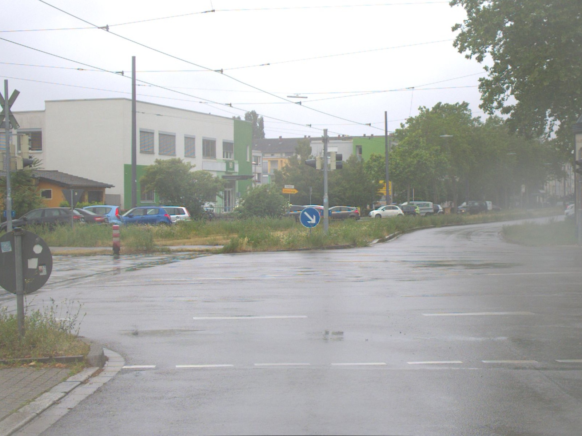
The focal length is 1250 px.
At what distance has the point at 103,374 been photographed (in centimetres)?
1063

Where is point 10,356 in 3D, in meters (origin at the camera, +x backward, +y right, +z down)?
(-10.95, -2.46, 1.21)

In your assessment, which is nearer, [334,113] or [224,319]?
[224,319]

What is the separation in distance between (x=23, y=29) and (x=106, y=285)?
12.1 meters

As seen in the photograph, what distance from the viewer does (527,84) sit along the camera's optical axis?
188 ft

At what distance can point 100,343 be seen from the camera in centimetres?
1158

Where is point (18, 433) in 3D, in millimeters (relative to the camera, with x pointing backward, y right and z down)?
(-8192, -1785, 1404)

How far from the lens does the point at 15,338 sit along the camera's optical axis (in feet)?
37.1

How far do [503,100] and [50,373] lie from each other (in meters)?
46.8

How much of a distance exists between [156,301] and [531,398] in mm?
9526

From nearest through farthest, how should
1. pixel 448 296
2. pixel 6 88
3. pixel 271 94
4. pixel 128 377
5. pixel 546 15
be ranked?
pixel 128 377, pixel 448 296, pixel 271 94, pixel 6 88, pixel 546 15

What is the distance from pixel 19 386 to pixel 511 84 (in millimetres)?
49270

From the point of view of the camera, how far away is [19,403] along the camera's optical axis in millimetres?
9154

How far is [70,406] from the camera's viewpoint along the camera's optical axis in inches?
353

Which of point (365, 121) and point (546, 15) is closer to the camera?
point (365, 121)

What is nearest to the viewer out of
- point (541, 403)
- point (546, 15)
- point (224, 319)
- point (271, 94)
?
point (541, 403)

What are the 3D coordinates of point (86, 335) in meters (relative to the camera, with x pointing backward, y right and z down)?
(-12.22, -2.00, 1.15)

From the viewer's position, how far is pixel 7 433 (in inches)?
315

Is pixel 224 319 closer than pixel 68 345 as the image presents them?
No

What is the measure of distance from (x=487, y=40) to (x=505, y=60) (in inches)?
42.2

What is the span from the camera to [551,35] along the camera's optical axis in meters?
49.4

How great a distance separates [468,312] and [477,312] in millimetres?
270

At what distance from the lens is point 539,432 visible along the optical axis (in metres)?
8.09
